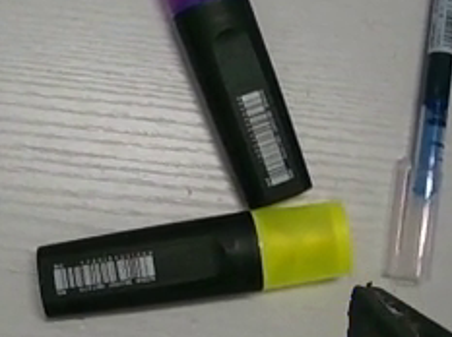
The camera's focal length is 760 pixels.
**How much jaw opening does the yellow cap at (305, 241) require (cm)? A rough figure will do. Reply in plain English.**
The breadth of the yellow cap at (305, 241) is about 3 centimetres.

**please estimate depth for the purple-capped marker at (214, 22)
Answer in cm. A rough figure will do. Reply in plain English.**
Along the camera's viewing axis, the purple-capped marker at (214, 22) is 26 centimetres out.

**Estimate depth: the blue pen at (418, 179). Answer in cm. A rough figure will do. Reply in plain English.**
The distance from the camera to the blue pen at (418, 179) is 27 centimetres.

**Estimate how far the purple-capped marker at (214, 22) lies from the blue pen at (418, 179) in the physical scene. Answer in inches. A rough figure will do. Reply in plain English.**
distance from the blue pen at (418, 179) to the purple-capped marker at (214, 22) is roughly 4 inches

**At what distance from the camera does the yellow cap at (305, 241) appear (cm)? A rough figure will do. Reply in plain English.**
The camera is separated from the yellow cap at (305, 241) by 25 centimetres.

